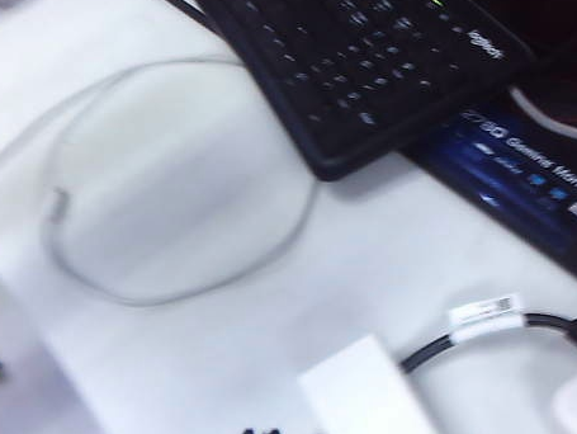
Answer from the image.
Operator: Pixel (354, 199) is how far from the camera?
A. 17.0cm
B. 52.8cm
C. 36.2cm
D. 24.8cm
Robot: C.
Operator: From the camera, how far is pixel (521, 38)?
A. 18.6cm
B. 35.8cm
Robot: B.
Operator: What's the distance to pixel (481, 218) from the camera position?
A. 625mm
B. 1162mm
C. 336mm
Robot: C.
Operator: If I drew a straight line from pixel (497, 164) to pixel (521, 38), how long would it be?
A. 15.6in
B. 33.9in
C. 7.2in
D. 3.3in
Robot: D.
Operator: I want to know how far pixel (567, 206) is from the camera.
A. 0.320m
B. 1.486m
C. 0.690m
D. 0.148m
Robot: A.
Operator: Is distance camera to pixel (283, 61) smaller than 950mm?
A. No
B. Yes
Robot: B.
